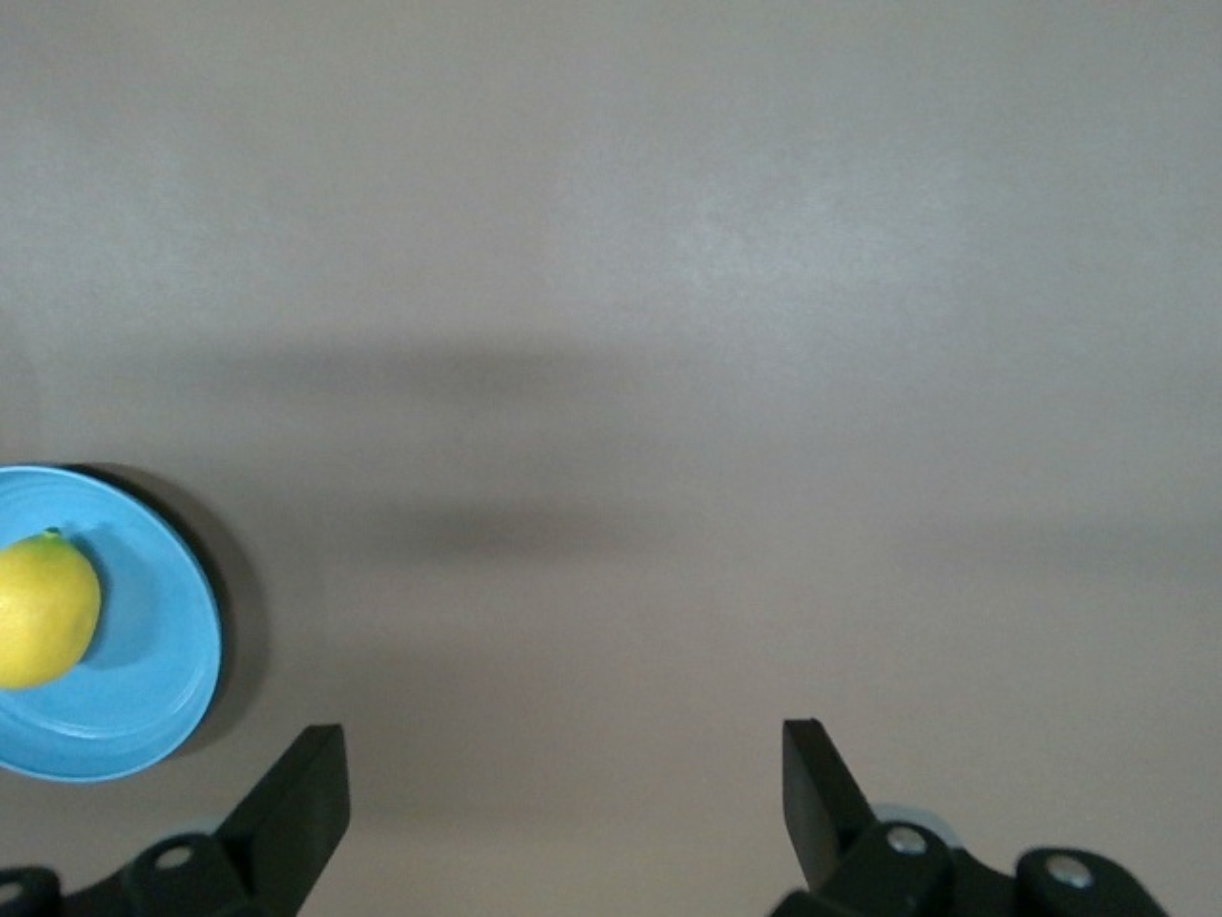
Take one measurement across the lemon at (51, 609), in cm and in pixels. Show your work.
Actual size: about 8.4 cm
Edges: (51, 530), (51, 681)
Apparent size = 681 - 530 = 151 px
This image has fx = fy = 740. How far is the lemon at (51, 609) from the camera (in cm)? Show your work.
Distance from the camera = focal length * actual size / apparent size = 740 * 8.4 / 151 = 41.2 cm
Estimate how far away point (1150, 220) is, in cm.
38.6
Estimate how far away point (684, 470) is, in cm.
42.4
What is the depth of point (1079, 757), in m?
0.45
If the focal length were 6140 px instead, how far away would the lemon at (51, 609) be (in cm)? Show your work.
Distance from the camera = focal length * actual size / apparent size = 6140 * 8.4 / 151 = 341.6 cm
